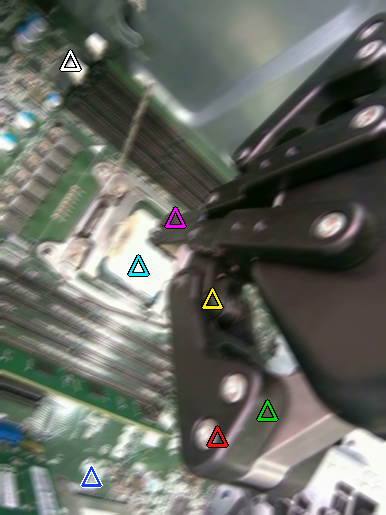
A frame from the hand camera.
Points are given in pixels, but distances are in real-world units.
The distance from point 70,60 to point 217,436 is 7.5 inches.
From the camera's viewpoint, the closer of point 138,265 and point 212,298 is point 212,298.
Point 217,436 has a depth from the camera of 2.6 inches.
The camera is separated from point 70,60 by 6.7 inches.
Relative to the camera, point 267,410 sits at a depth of 2.5 inches.
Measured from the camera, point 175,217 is 6.0 inches away.
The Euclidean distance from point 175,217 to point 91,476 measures 6.1 inches.
